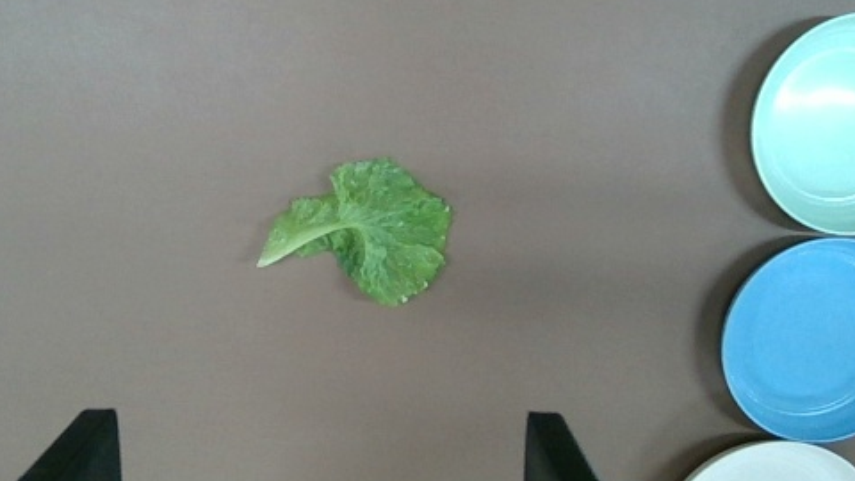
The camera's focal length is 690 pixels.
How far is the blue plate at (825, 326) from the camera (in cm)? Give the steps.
Real span: about 19.8 cm
Edges: (825, 239), (825, 440)
Span in the image = 440 - 239 = 201 px
Depth = focal length * real span / span in the image = 690 * 19.8 / 201 = 68.0 cm
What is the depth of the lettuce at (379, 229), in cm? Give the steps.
Real span: about 14.4 cm
Edges: (293, 203), (445, 249)
Span in the image = sqrt((445 - 293)^2 + (249 - 203)^2) = 159 px
Depth = focal length * real span / span in the image = 690 * 14.4 / 159 = 62.5 cm
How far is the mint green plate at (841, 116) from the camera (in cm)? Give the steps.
Real span: about 19.6 cm
Edges: (840, 16), (840, 234)
Span in the image = 234 - 16 = 218 px
Depth = focal length * real span / span in the image = 690 * 19.6 / 218 = 62.0 cm
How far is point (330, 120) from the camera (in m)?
0.617
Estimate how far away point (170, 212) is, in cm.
62.1
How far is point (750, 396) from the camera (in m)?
0.655
